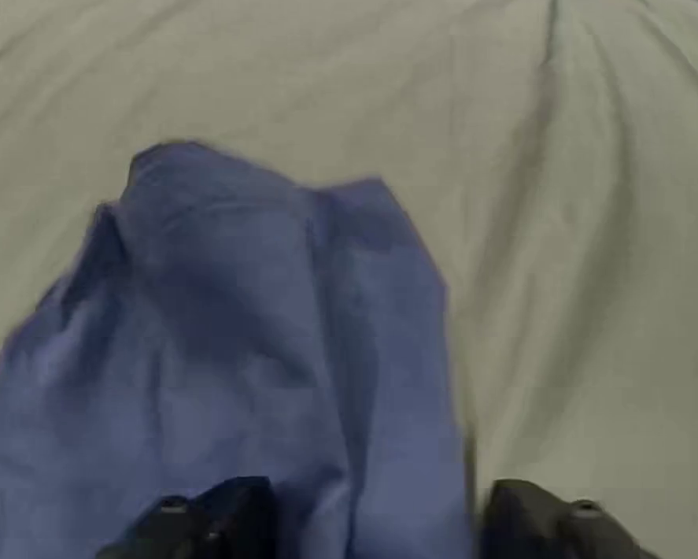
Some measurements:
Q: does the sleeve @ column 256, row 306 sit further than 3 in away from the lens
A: yes
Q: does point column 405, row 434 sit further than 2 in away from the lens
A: yes
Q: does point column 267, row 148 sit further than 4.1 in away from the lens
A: yes
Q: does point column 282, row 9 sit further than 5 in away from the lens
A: yes
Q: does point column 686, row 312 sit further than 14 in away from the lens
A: no
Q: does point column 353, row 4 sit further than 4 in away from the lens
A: yes
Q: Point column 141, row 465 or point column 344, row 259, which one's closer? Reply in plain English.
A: Closer: point column 141, row 465
